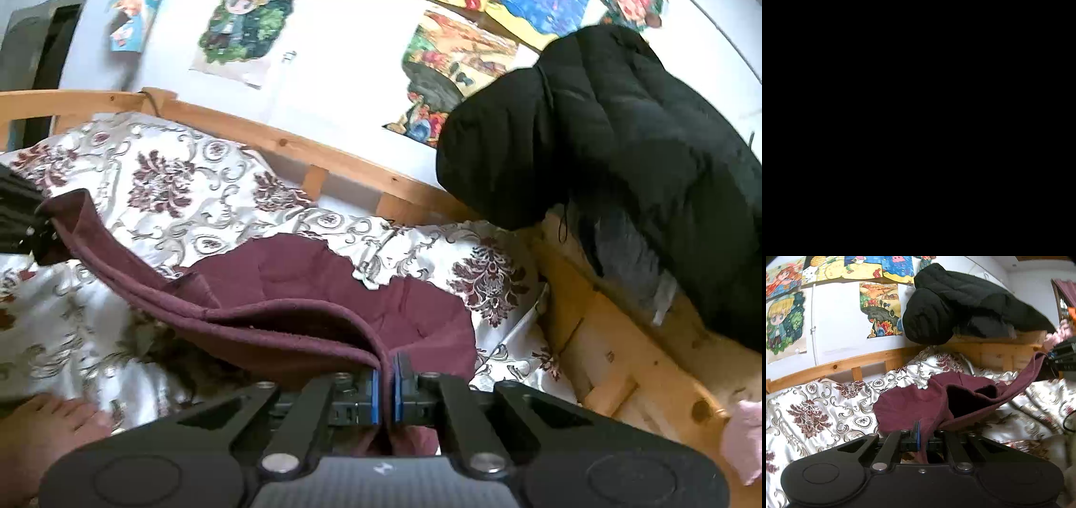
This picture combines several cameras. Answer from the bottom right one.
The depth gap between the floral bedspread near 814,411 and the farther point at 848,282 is 6.5in.
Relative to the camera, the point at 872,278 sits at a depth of 25.4in.
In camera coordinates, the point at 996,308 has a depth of 17.6in.
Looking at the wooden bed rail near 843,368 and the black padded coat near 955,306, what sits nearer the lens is the black padded coat.
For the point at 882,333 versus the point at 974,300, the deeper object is the point at 882,333.
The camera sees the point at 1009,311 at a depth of 17.0in.
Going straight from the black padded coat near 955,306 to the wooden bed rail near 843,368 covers 23.6in.
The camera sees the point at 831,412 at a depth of 18.3in.
